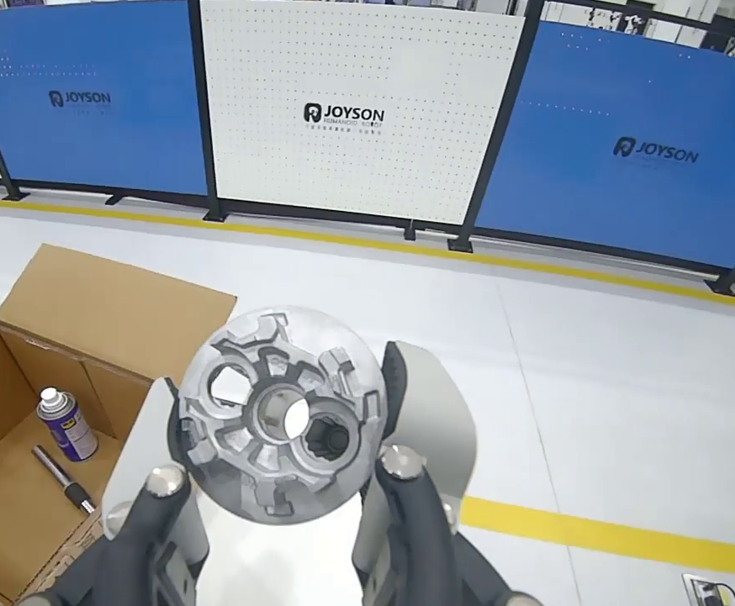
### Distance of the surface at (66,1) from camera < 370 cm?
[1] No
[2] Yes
2

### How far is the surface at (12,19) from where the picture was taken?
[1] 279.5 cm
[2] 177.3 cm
2

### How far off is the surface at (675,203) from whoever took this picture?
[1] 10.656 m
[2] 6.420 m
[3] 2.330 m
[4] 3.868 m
3

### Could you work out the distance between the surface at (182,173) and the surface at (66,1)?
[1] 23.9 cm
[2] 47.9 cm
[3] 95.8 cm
3

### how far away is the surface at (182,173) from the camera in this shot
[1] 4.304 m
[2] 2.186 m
2

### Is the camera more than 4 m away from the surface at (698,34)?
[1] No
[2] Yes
1

